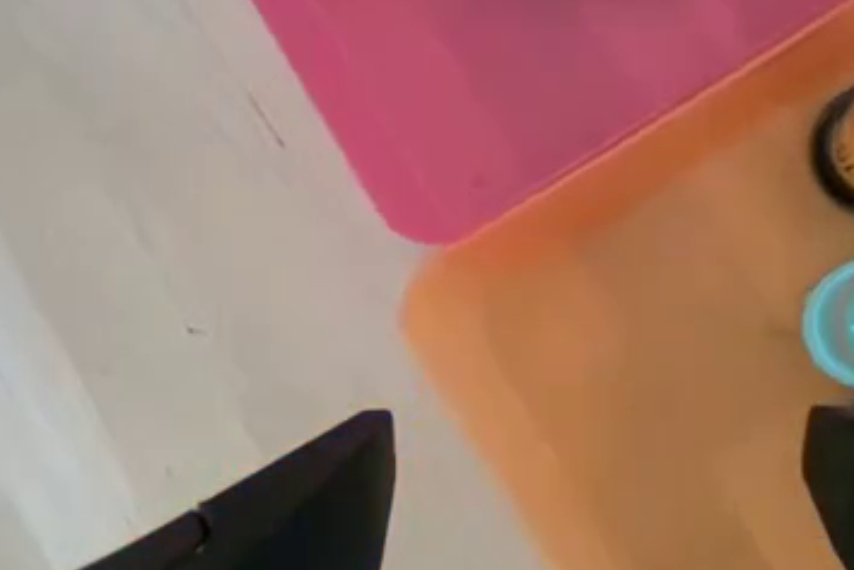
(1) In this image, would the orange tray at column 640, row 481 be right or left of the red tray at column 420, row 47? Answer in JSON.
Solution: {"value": "right"}
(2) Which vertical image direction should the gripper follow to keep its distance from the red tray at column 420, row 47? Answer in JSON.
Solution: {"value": "down"}
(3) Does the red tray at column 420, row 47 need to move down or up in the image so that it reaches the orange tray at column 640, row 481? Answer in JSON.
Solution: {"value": "down"}
